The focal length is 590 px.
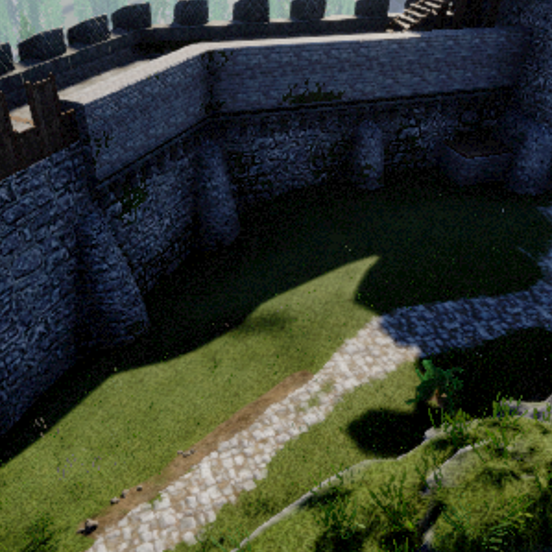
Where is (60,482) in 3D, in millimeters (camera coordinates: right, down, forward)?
(-6234, 5987, 16232)

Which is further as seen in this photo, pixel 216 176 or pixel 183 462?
pixel 216 176

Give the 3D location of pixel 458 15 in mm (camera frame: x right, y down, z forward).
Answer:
(8770, -12161, 30908)

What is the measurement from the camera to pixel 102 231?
21976mm

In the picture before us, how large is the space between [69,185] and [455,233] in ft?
54.9

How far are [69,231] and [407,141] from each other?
62.8 ft

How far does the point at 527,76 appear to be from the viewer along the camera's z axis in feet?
106

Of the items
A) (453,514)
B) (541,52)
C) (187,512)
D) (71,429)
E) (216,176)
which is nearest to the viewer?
(453,514)

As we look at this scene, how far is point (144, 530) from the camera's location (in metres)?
13.8

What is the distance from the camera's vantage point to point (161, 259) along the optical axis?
89.9 ft

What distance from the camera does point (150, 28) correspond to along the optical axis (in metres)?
29.0

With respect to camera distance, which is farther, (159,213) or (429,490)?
(159,213)

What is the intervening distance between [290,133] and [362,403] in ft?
53.5

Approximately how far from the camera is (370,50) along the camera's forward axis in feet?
95.1

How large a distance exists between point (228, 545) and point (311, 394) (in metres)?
6.00

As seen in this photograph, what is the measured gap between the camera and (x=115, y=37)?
27283mm

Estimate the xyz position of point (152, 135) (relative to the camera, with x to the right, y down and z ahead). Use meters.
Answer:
(-4.77, -5.18, 23.86)

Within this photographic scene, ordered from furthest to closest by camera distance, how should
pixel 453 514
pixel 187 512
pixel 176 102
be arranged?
pixel 176 102
pixel 187 512
pixel 453 514

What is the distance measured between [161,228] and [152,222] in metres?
0.84

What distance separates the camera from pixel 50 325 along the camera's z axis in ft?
69.7

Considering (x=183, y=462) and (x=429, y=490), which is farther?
(x=183, y=462)

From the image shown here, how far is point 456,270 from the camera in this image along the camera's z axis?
2485 centimetres

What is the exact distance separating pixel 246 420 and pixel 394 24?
22495 mm
